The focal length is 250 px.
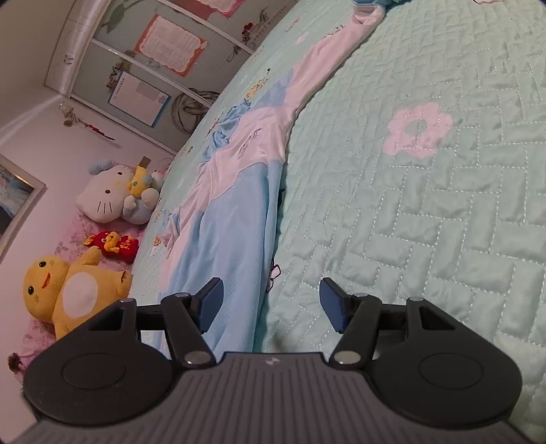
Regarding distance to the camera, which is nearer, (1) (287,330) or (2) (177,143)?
(1) (287,330)

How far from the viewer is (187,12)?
152.9 centimetres

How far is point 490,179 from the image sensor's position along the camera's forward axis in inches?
3.46

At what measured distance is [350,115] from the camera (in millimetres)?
211

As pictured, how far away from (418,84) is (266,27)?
2215 millimetres

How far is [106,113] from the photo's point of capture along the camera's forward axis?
206.9cm

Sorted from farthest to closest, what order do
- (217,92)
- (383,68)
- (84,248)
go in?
1. (217,92)
2. (84,248)
3. (383,68)

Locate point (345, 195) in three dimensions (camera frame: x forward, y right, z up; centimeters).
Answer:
(17.4, 5.0, 1.9)

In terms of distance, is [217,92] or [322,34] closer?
[322,34]

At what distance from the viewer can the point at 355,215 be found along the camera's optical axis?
0.157 metres

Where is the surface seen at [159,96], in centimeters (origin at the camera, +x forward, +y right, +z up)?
(206.9, -110.8, 122.1)

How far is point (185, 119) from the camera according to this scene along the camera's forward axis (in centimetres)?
227.7

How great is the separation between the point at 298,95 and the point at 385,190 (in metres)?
0.237

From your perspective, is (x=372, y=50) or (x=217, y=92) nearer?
(x=372, y=50)

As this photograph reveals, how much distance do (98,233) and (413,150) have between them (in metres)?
1.601

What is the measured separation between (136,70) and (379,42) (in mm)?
2481

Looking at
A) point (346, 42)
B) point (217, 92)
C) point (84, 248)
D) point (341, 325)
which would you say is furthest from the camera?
point (217, 92)

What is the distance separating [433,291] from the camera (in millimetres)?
94

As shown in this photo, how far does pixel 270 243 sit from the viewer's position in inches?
8.56

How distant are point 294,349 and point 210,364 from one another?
10.7cm

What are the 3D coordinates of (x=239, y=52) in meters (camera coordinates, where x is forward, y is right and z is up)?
(1.873, -0.307, 1.503)

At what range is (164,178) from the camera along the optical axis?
5.184 feet

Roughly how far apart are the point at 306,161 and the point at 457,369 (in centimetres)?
21.8
